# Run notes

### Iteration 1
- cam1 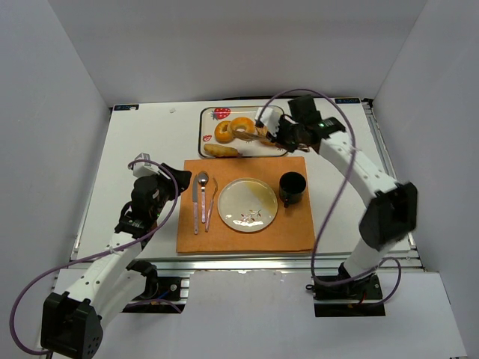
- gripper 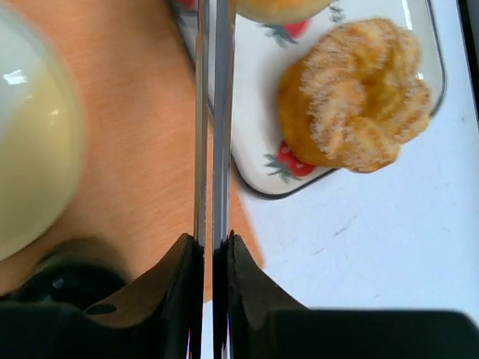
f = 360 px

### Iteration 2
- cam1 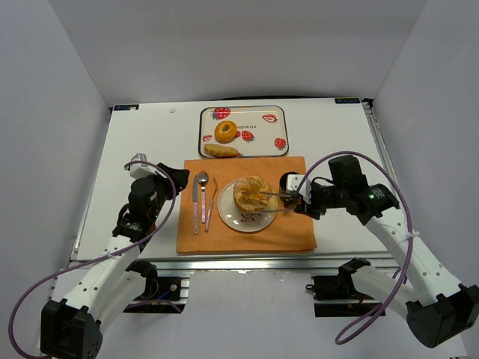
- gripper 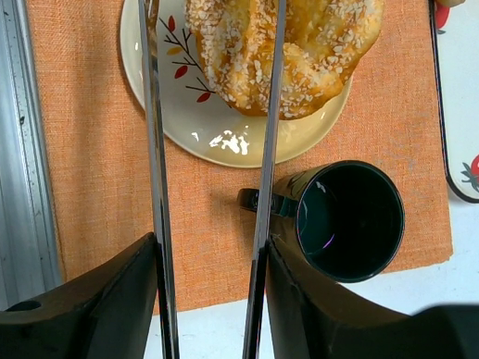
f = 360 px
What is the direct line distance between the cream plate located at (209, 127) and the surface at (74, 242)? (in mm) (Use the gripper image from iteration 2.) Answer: About 144mm apart.
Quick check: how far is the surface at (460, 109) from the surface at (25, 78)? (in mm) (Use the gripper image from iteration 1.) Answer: I'd say 463mm.
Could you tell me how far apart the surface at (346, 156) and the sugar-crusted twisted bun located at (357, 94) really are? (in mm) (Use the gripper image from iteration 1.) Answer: About 58mm, straight-line.
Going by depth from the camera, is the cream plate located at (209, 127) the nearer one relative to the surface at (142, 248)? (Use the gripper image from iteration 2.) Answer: no
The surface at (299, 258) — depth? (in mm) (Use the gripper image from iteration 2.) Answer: 114mm, roughly.
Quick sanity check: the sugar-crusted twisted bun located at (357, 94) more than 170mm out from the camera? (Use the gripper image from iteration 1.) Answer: yes
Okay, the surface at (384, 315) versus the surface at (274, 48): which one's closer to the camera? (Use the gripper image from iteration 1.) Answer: That would be the surface at (384, 315).
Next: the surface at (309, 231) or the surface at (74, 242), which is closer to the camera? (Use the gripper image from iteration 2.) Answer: It's the surface at (74, 242).
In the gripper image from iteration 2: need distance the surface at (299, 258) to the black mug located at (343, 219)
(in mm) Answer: roughly 235mm
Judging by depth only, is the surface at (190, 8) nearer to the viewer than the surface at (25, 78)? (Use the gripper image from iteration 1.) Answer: no
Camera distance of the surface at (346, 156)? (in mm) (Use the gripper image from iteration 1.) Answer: 293mm or so.
